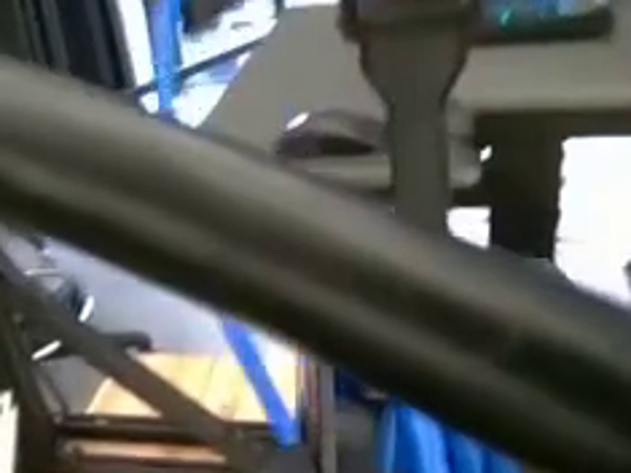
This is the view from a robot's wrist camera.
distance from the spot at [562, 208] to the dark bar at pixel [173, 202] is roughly 95 cm
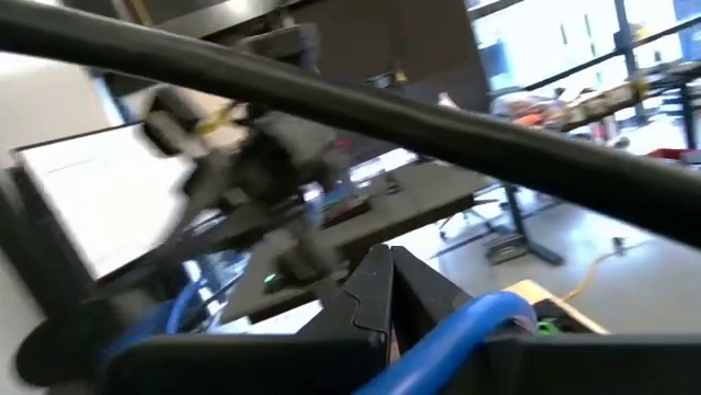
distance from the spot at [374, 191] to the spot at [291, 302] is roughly 45 cm
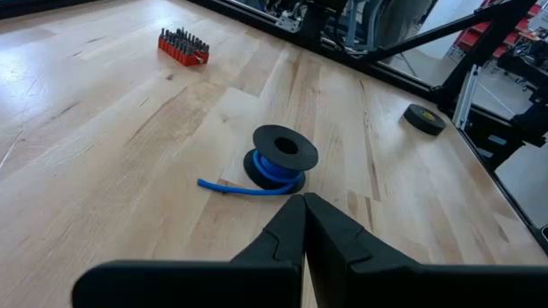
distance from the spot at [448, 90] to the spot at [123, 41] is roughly 69 cm
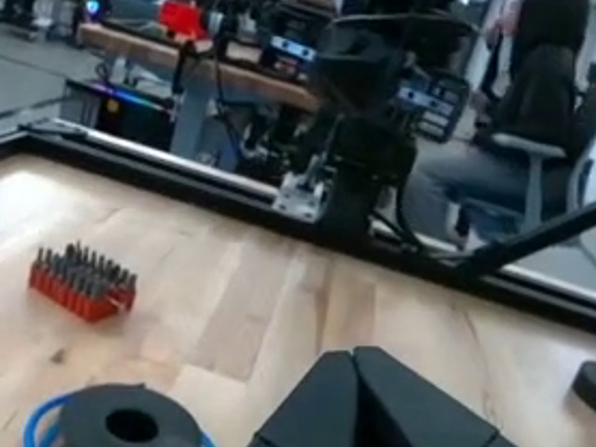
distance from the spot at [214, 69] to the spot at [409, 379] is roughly 215 cm
